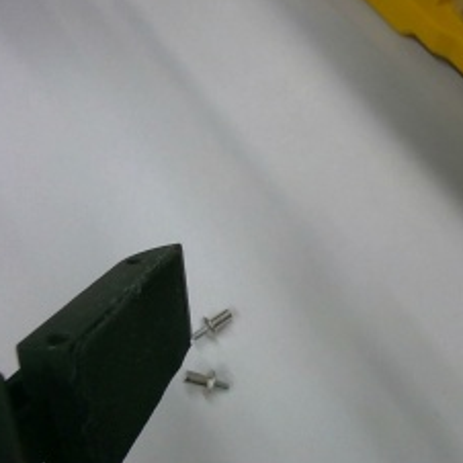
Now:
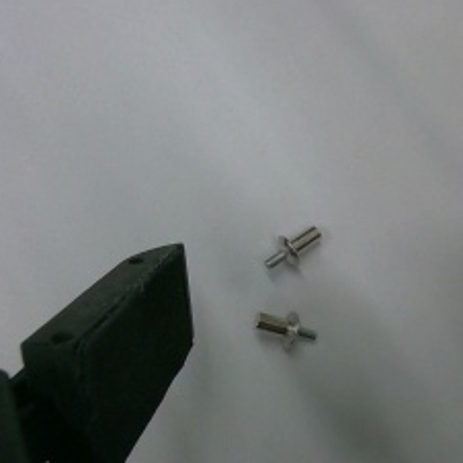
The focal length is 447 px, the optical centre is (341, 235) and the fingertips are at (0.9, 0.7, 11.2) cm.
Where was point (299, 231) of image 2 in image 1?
[216, 313]
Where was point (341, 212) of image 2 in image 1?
[249, 297]
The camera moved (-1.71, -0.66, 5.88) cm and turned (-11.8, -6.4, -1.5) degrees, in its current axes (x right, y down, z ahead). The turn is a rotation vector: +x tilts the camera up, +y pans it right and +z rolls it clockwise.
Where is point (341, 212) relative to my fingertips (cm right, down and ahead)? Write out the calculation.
Same point in image 1: (249, 297)
Lens distortion: small
With the camera's turn undone = (249, 297) rotated by (11.8, 6.4, 1.5) degrees = (300, 202)
Shift in x = 300 − 341 = -41 px
Pixels from centre = 300 − 341 = -41 px
Depth = (focal length × move right − pixels from centre × move ahead) / shift = (447 × (-1.71) − (-41) × 5.88) / (-41) = (-764.37 − (-241.08)) / (-41) = -523.29 / (-41) = 12.8 cm
Right of the camera = (x − centre x) × depth / focal length = (341 − 341) × 12.8 / 447 = 0.0 cm
Down from the camera = (y − centre y) × depth / focal length = (212 − 235) × 12.8 / 447 = -0.7 cm
Offset = (right, down, depth) − fingertips = (0.0, -0.7, 12.8) − (0.9, 0.7, 11.2) = (-0.9, -1.4, 1.6) cm
Between the fingers? no
